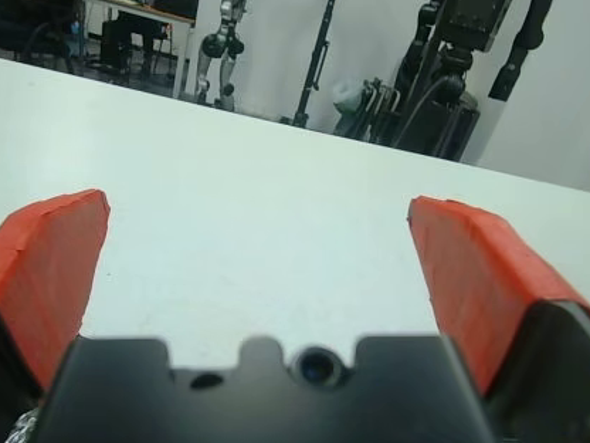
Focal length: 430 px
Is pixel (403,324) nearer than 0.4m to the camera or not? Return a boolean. true
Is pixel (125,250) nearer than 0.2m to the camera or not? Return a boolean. false
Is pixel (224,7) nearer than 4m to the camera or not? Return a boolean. true
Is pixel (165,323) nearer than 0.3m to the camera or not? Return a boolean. true
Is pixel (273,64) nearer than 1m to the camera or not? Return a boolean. false
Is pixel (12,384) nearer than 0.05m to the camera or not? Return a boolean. false
